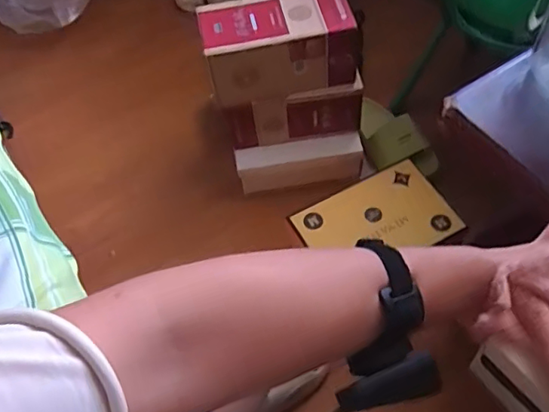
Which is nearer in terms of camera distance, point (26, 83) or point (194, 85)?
point (194, 85)

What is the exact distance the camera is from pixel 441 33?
3.844 ft

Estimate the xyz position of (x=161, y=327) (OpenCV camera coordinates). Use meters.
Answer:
(-0.057, 0.061, 0.276)

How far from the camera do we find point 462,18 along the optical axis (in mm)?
1111

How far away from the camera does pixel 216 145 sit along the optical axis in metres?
1.191

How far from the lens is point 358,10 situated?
1364mm

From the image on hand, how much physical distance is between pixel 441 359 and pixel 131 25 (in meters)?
1.249

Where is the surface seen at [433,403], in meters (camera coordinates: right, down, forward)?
(0.264, 0.328, 0.889)

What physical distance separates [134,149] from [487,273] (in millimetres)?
996

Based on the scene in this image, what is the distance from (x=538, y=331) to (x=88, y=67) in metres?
1.391

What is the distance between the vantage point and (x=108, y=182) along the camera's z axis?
1230 mm

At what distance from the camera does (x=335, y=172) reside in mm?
1176

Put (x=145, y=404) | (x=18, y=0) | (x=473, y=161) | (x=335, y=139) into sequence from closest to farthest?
(x=145, y=404)
(x=335, y=139)
(x=473, y=161)
(x=18, y=0)

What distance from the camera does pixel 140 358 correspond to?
268 mm

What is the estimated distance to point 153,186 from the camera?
1.222 meters

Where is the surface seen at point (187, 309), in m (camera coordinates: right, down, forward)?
(-0.045, 0.054, 0.283)

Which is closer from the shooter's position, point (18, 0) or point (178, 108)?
point (178, 108)

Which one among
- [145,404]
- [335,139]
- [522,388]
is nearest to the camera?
[145,404]

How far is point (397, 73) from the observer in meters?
1.277

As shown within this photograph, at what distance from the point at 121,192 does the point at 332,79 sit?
0.541 m

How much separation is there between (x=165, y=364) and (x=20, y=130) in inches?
47.29

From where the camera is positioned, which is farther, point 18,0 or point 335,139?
point 18,0

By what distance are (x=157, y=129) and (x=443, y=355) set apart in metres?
0.804
